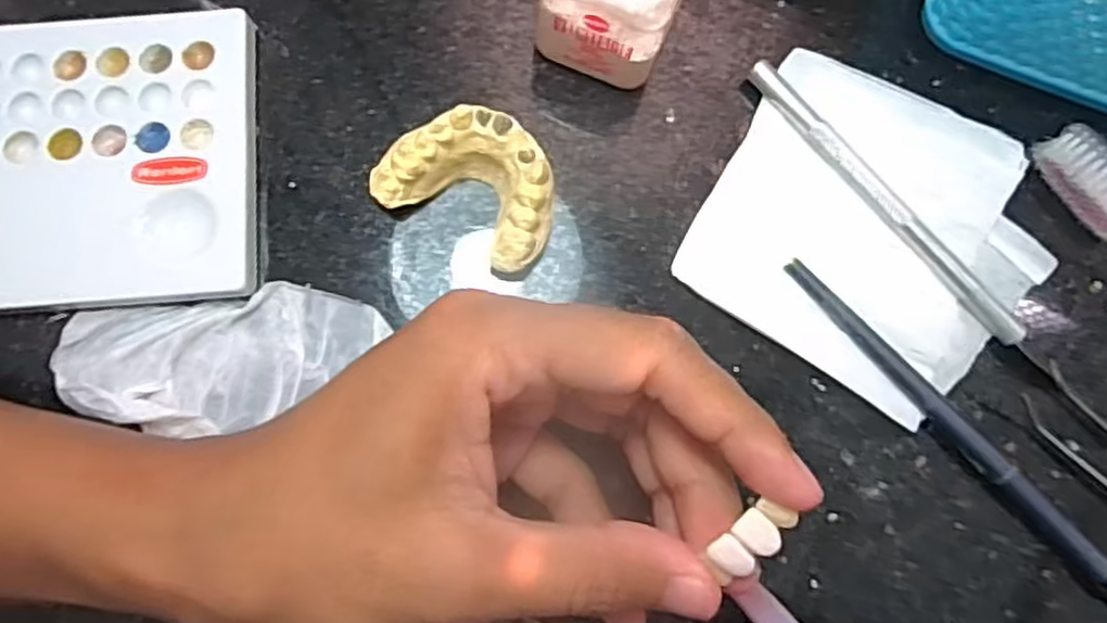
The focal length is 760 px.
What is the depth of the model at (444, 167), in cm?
23.4
